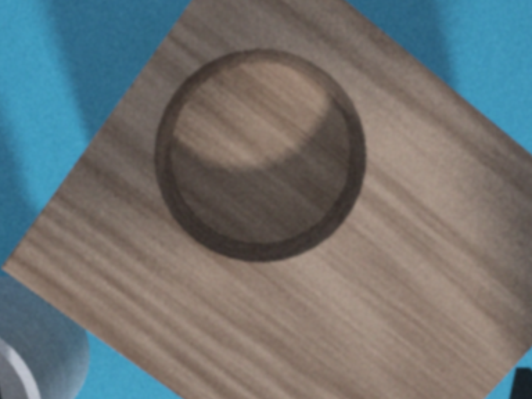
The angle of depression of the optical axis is 83 degrees.
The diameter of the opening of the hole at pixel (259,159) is 3 cm.
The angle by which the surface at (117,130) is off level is 0 degrees.
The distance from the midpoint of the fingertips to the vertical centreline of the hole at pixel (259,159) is 5 cm.
